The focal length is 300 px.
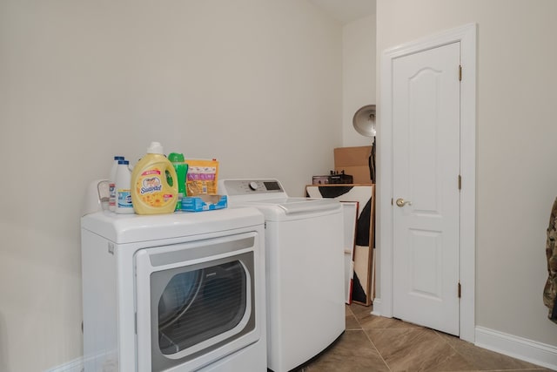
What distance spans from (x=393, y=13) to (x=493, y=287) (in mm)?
2102

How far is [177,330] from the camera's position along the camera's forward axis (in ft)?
3.99

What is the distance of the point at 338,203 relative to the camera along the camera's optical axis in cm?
198

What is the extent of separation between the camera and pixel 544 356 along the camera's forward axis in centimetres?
172

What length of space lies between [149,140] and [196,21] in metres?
0.94

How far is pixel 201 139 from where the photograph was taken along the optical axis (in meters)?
2.16

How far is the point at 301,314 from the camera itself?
1677 millimetres

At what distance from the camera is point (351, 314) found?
2.45 m

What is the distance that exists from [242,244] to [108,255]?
0.54m

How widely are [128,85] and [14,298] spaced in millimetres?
1227

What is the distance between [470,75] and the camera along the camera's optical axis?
6.49 feet

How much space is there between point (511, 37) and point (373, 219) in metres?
1.58

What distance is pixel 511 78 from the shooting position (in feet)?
6.00

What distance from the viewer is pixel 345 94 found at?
356 cm

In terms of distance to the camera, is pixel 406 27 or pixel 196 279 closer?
pixel 196 279

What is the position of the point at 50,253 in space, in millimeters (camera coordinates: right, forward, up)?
(-1143, 1493, -335)

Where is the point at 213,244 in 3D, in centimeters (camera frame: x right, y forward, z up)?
(-28, 127, -25)

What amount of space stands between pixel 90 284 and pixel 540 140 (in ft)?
8.29

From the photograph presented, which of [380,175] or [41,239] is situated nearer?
[41,239]

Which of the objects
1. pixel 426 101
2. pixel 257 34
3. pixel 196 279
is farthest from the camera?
pixel 257 34

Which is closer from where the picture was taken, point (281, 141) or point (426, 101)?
point (426, 101)

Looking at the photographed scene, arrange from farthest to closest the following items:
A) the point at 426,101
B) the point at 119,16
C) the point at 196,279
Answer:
the point at 426,101 > the point at 119,16 > the point at 196,279

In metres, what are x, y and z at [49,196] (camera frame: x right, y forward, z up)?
(-1.14, 1.49, -0.05)
